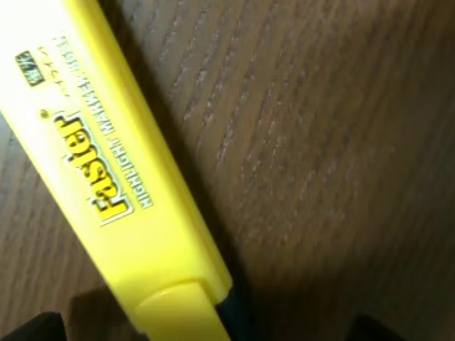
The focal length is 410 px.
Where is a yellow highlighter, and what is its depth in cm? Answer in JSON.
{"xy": [22, 13], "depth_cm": 6.7}
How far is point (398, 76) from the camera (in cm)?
8.6
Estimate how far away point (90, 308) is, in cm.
10.0
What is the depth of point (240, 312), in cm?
8.9
